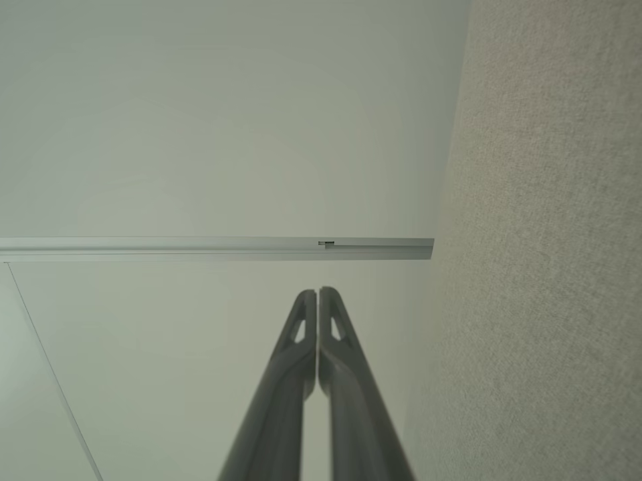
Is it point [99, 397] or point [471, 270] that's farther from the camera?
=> Point [99, 397].
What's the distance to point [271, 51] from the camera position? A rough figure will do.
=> Approximately 51 cm.
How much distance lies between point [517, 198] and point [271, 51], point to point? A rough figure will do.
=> Approximately 43 cm.
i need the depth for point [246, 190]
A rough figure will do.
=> Approximately 57 cm.
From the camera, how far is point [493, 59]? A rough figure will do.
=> Approximately 29 cm.
